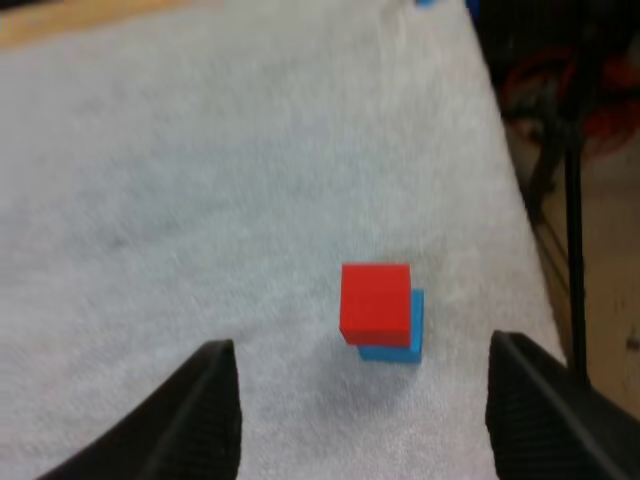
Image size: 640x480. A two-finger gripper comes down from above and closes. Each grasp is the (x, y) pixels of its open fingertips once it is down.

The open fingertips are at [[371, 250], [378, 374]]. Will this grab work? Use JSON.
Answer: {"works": true}

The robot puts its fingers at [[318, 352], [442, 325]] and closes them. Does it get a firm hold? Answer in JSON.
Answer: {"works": true}

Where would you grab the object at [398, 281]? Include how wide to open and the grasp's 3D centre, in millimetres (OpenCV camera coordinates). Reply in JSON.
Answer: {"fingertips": [[326, 312], [428, 314]], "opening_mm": 62, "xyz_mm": [30, 39, 369]}

